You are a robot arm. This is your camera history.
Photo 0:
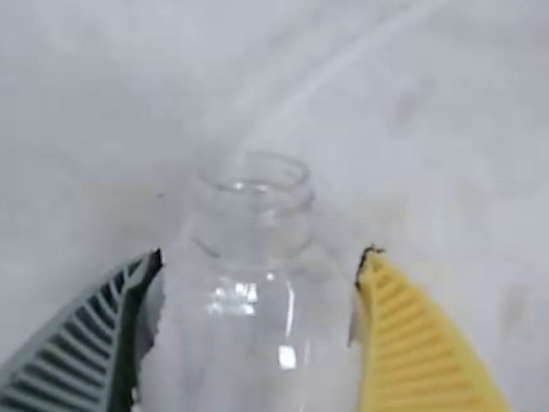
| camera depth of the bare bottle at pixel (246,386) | 14.0 cm |
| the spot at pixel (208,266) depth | 13.9 cm |
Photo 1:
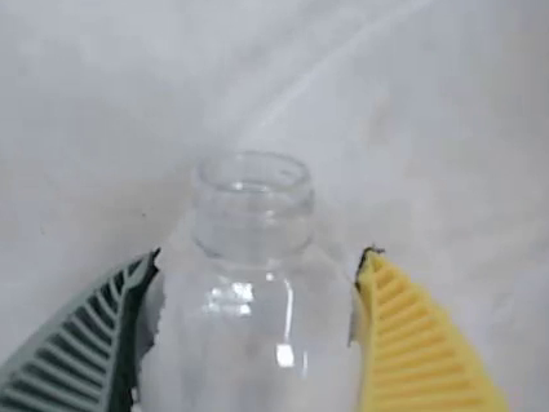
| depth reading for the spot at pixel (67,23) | 12.8 cm |
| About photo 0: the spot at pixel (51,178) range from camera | 13.3 cm |
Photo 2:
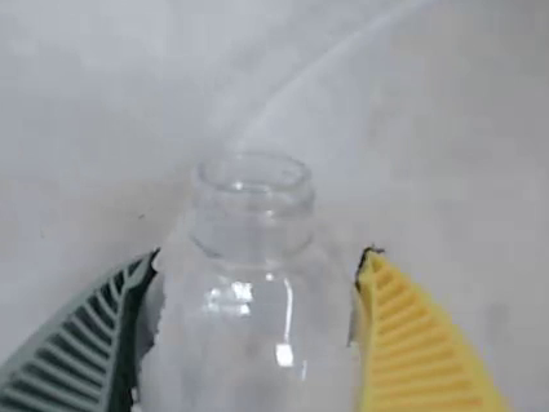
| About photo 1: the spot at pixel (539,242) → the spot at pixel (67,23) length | 12.1 cm |
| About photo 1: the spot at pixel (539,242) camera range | 14.5 cm |
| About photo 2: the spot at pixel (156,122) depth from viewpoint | 13.2 cm |
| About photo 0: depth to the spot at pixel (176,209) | 13.6 cm |
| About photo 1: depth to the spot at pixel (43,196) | 13.7 cm |
